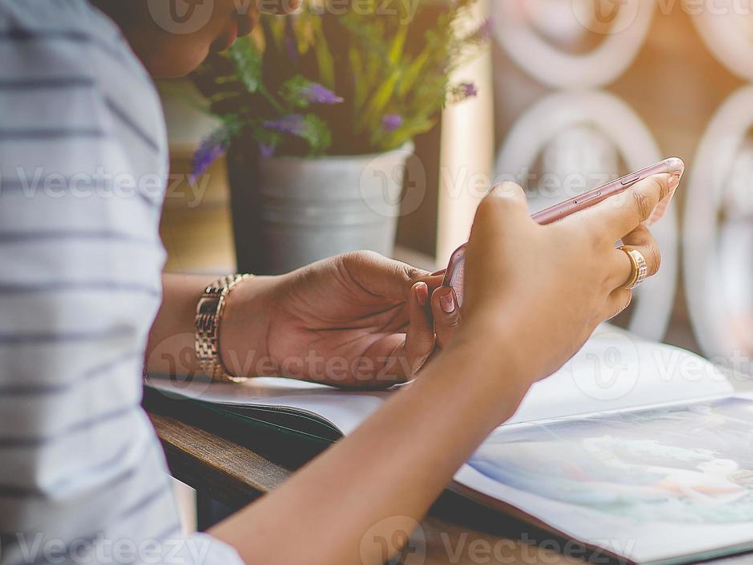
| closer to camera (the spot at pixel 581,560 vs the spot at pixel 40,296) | spot at pixel 40,296 |
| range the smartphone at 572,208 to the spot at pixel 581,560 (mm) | 189 |
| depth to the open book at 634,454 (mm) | 782 |
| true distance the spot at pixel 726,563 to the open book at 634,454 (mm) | 118 |
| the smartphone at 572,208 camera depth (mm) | 763 |
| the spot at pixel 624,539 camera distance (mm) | 686 |
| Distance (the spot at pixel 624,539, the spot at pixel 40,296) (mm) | 280 |
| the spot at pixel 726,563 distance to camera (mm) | 678 |
